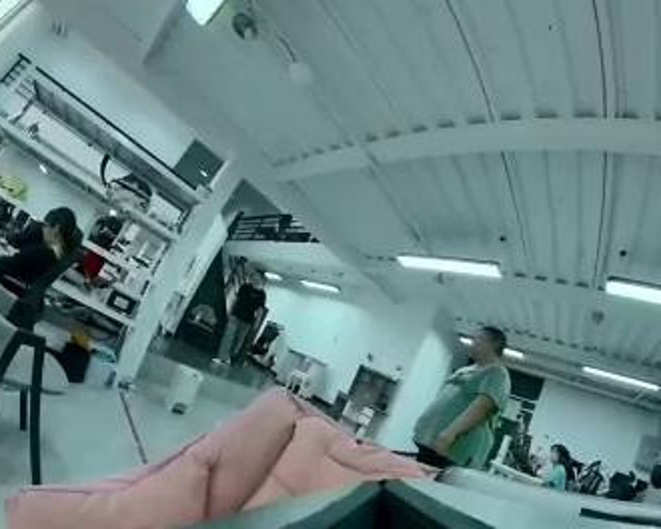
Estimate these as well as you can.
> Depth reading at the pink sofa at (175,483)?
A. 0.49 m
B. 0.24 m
A. 0.49 m
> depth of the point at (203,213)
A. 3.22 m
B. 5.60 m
A. 3.22 m
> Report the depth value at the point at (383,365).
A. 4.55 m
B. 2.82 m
A. 4.55 m
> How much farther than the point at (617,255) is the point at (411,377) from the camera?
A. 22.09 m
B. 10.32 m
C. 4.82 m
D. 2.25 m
D. 2.25 m
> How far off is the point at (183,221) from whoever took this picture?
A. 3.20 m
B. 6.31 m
A. 3.20 m
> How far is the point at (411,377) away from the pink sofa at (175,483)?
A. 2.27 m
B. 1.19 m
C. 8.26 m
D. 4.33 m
D. 4.33 m
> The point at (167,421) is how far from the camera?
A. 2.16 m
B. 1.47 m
A. 2.16 m
